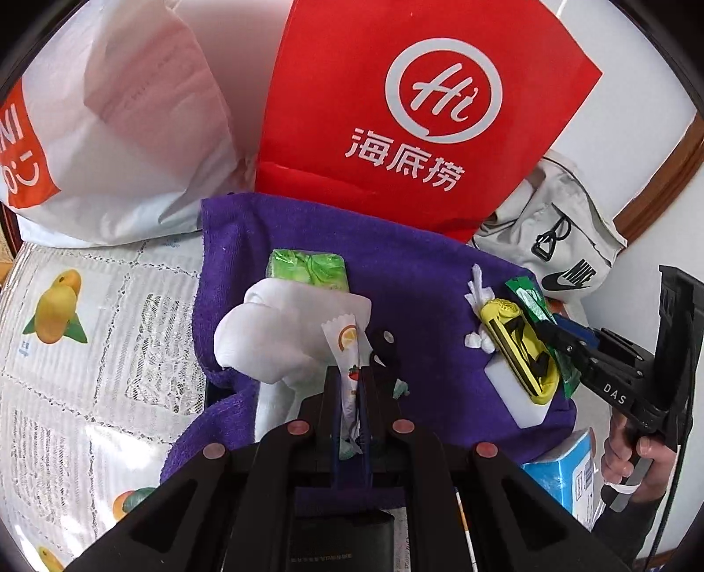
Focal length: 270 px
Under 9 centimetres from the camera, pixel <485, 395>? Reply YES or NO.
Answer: NO
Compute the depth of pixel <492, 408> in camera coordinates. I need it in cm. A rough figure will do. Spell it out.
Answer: Twenty-one centimetres
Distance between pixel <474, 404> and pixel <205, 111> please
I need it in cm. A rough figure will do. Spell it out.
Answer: Thirty centimetres
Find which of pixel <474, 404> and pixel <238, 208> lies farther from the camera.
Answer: Pixel <474, 404>
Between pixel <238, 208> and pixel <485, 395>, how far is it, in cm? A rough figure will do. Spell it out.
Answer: Twenty-five centimetres
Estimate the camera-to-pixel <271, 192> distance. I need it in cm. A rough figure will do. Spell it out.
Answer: Twenty-one centimetres
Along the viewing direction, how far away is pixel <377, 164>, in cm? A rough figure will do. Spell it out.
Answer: Nineteen centimetres
